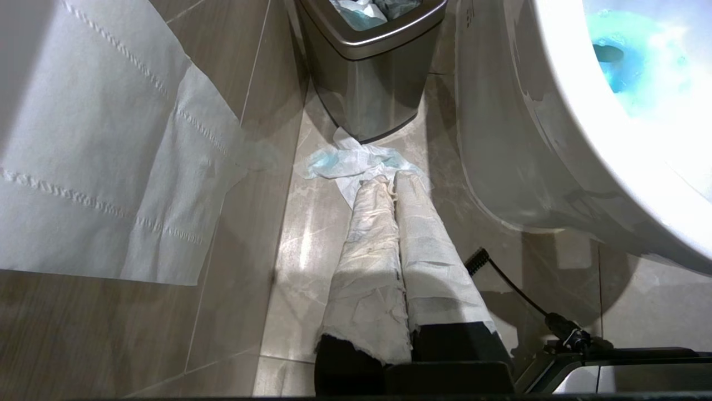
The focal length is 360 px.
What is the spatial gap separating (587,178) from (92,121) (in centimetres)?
36.4

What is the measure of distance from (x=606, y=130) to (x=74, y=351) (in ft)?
1.463

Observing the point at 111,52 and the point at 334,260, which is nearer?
the point at 111,52

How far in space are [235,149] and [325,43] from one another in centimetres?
33.0

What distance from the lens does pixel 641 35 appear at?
46.9 cm

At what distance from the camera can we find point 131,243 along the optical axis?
0.148 meters

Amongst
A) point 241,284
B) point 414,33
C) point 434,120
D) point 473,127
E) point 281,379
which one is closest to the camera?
point 414,33

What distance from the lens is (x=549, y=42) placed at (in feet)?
1.033

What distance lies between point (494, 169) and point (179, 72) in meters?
0.587

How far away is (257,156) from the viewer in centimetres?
53.8

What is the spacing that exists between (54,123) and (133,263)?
66 millimetres

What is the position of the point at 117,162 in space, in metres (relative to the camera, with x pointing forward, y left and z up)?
(0.135, 0.090, 0.016)

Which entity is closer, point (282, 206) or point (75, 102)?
point (75, 102)

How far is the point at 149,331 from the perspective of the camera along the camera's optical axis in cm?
31.6

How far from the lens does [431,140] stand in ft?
2.493

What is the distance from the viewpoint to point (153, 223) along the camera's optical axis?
160mm

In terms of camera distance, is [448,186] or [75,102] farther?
[448,186]

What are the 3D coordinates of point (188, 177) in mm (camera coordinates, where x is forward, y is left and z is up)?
(183, 85, 13)

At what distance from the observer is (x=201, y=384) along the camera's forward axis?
0.425m

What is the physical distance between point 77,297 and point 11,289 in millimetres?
46

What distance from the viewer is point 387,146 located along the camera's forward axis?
74.2 cm

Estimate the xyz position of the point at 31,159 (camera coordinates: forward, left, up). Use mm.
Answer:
(104, 97, 13)

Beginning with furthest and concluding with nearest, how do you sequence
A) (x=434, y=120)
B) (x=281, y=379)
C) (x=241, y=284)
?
(x=434, y=120), (x=281, y=379), (x=241, y=284)
